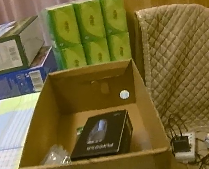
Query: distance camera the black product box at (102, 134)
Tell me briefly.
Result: Looks like 15.4 inches.
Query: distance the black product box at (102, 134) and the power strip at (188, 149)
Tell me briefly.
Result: Straight line: 22.9 inches.
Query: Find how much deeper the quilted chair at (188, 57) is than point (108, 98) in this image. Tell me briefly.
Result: It's 10.2 inches farther away.
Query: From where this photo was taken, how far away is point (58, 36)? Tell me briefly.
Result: Approximately 28.9 inches.
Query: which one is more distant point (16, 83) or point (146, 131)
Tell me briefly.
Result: Point (16, 83), it's more distant.
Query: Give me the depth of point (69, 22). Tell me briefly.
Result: The camera is 28.8 inches from point (69, 22).
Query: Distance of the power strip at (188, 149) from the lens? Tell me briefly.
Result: Maybe 33.6 inches.
